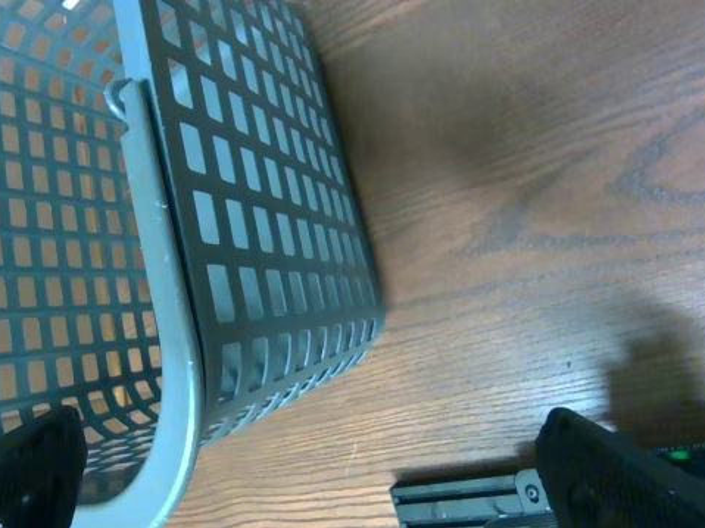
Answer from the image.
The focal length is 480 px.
**Question:** Is the basket located at (131, 281) on the gripper's right or left side?
**Answer:** Should be left.

**Question:** How far forward must the end effector still travel before its fingertips draw level with the basket located at (131, 281)? [cm]
**Answer:** Around 30.5 centimeters forward.

